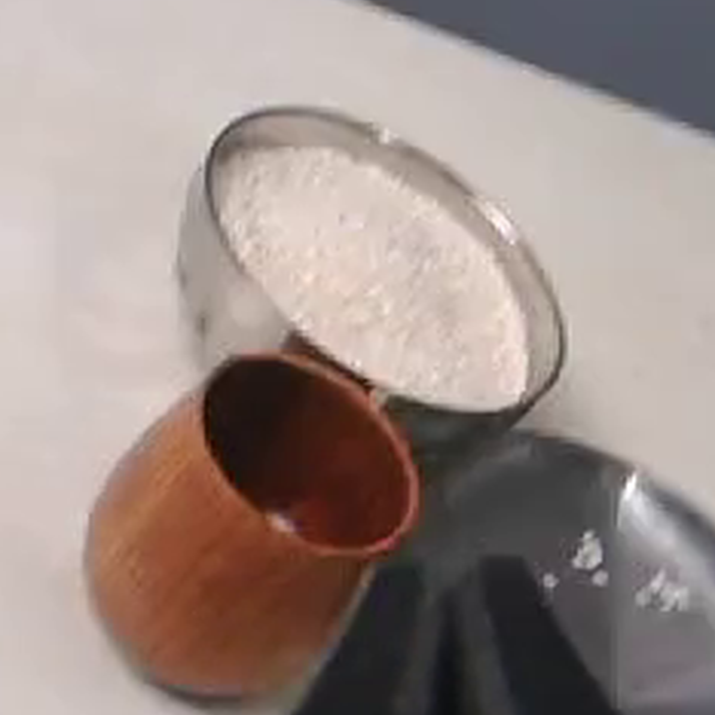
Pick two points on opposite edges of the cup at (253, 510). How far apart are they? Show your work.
Actual span ≈ 9.3 cm
Edges: (140, 671), (347, 379)
Apparent span = √((347 - 140)² + (671 - 379)²) = 358 px
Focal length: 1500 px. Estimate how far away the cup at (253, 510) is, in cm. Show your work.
Distance = focal length · actual span / apparent span = 1500 · 9.3 / 358 = 39.0 cm
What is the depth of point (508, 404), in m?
0.489
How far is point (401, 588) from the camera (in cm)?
10.9
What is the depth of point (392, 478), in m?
0.407
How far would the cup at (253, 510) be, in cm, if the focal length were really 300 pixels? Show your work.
Distance = focal length · actual span / apparent span = 300 · 9.3 / 358 = 7.8 cm
